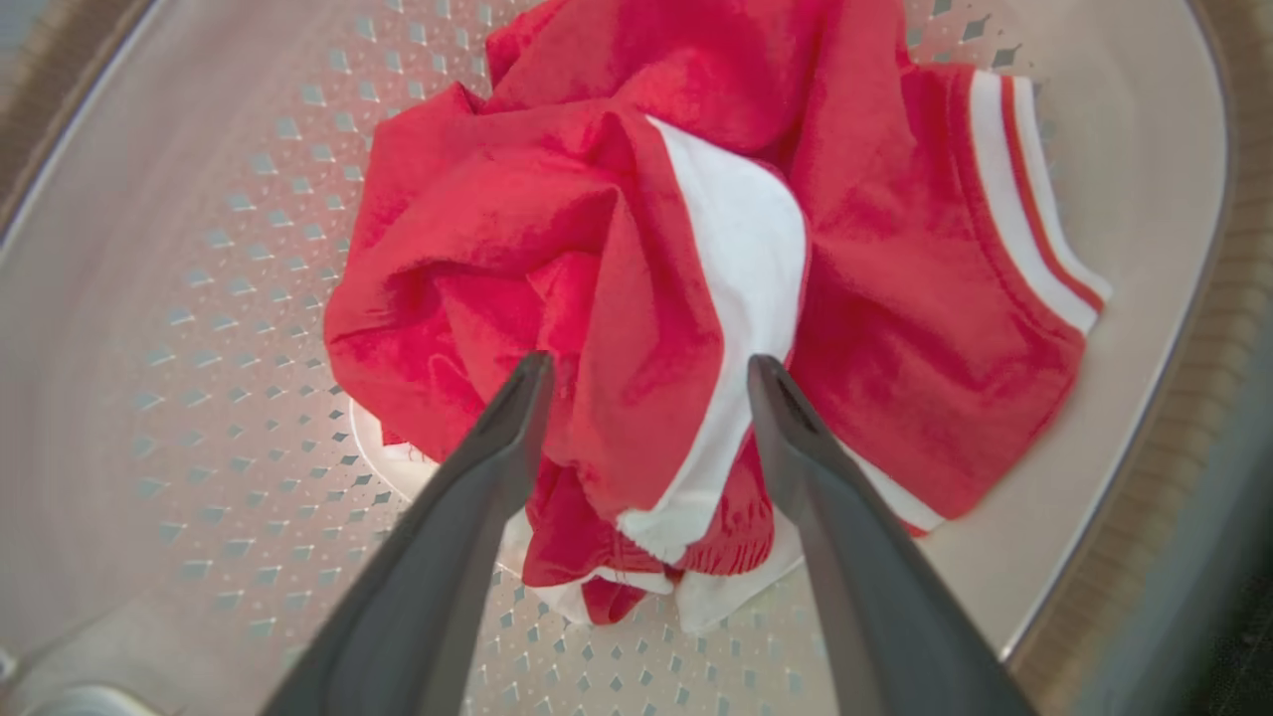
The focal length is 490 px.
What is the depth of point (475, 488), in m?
0.07
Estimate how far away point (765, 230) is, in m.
0.13
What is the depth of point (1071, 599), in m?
0.10
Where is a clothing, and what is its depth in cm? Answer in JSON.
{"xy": [556, 229], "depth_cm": 12.2}
